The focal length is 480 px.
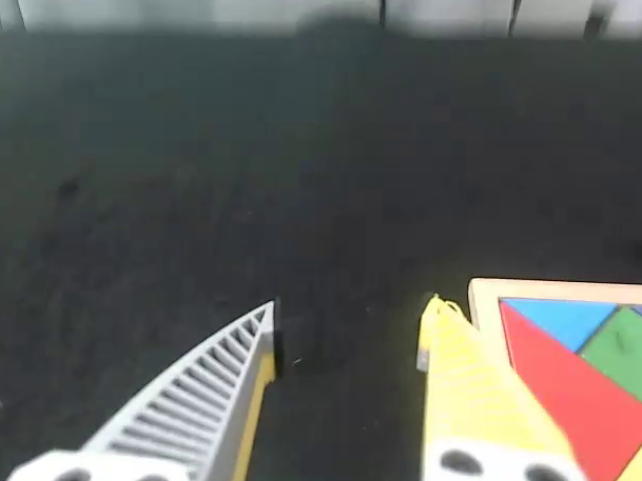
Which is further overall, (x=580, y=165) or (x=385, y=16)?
(x=385, y=16)

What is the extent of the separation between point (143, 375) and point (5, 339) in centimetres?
7.0

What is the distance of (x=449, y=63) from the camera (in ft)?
1.148

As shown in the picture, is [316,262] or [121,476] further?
[316,262]

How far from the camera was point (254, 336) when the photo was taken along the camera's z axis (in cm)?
11.5

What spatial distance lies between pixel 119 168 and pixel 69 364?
12.5 centimetres

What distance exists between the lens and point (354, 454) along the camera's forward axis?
181mm

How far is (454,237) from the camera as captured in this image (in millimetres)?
246

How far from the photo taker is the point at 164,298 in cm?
22.6

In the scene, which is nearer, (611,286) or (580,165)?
(611,286)

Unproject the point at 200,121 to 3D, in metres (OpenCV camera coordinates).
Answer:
(-0.079, -0.078, 0.311)

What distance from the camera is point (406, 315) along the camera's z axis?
218 mm

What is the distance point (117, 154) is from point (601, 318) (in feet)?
0.894

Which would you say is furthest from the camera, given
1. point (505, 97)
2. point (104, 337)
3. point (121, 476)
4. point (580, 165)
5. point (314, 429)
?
point (505, 97)

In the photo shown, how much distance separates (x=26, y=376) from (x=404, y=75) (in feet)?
0.953

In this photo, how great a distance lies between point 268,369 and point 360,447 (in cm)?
8.6

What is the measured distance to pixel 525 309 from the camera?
214mm

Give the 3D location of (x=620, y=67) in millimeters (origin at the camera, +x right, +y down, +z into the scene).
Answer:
(209, -121, 341)

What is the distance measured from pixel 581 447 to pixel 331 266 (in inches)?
4.82

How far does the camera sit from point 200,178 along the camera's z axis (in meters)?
0.277

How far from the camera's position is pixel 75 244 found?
247 millimetres

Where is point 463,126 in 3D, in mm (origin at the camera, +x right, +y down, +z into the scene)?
(89, -71, 303)

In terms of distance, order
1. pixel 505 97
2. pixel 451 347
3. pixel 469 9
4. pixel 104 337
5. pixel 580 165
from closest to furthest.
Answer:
1. pixel 451 347
2. pixel 104 337
3. pixel 580 165
4. pixel 505 97
5. pixel 469 9
